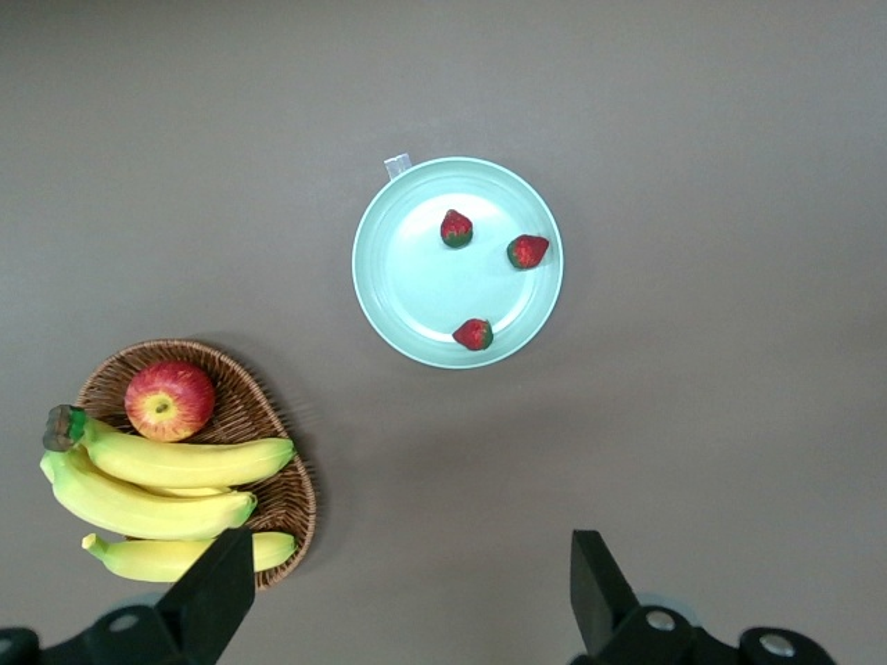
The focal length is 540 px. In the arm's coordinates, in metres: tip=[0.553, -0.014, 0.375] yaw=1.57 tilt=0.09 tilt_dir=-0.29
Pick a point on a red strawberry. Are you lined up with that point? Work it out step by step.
Red strawberry: pixel (476, 333)
Going straight down, the gripper lands at: (447, 334)
Offset right in the image: about 0.028 m
Offset up in the image: about 0.005 m
Image right, in the arm's axes = (cos(yaw), sin(yaw)) = (cos(1.57), sin(1.57)) = (0.001, 1.000)
Image up, in the arm's axes = (-sin(yaw), cos(yaw)) = (-1.000, 0.001)
Move = offset right * image right + offset up * image up = 0.028 * (0.001, 1.000) + 0.005 * (-1.000, 0.001) = (-0.005, 0.028) m
New position = tip + move = (0.553, -0.014) + (-0.005, 0.028) = (0.548, 0.014) m
Length of the move = sqrt((-0.005)^2 + 0.028^2) = 0.028 m
Lined up (within 0.02 m)? 0.028 >= 0.02, so no
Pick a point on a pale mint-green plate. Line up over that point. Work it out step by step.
Pale mint-green plate: pixel (420, 287)
Going straight down, the gripper lands at: (447, 334)
Offset right in the image: about -0.025 m
Offset up in the image: about 0.048 m
Image right, in the arm's axes = (cos(yaw), sin(yaw)) = (cos(1.57), sin(1.57)) = (0.001, 1.000)
Image up, in the arm's axes = (-sin(yaw), cos(yaw)) = (-1.000, 0.001)
Move = offset right * image right + offset up * image up = -0.025 * (0.001, 1.000) + 0.048 * (-1.000, 0.001) = (-0.048, -0.025) m
New position = tip + move = (0.553, -0.014) + (-0.048, -0.025) = (0.505, -0.039) m
Length of the move = sqrt((-0.048)^2 + (-0.025)^2) = 0.054 m
Already lined up (within 0.02 m)? 0.054 >= 0.02, so no
